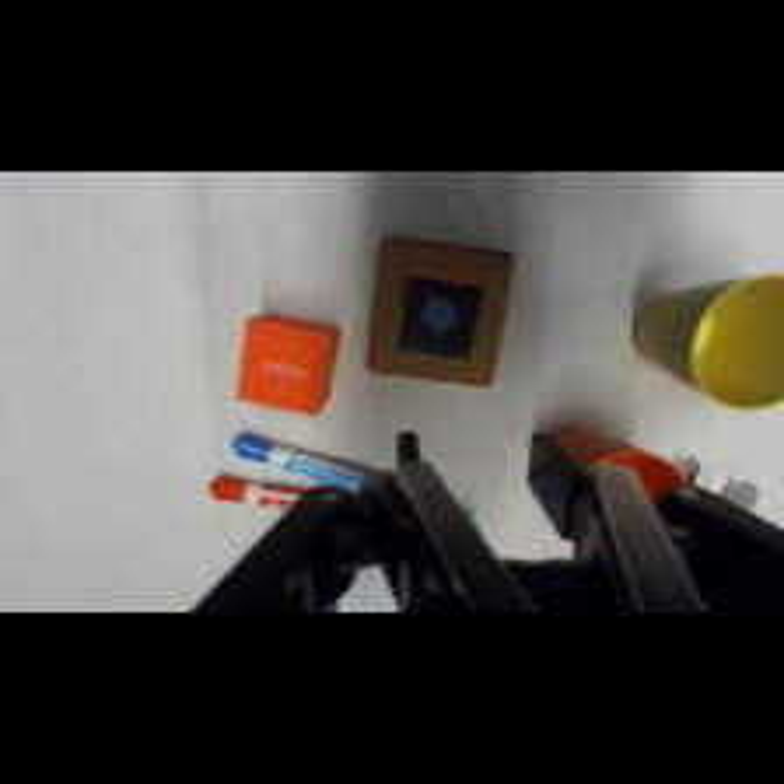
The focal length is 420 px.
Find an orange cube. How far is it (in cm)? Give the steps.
Pixel: (288, 362)
Endpoints: (277, 408), (295, 319)
Size in pixels = √((295 - 277)² + (408 - 319)²) = 91 px
True size ≈ 6.1 cm
Distance = focal length × true size / size in pixels = 420 × 6.1 / 91 = 28.2 cm
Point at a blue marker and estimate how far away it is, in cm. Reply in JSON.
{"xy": [299, 460], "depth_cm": 33.8}
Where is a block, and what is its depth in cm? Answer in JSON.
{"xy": [442, 313], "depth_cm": 28.7}
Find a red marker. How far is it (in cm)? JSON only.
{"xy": [253, 491], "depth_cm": 34.4}
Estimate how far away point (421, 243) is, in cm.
27.7
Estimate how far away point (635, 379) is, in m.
0.34
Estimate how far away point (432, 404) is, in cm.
33.9
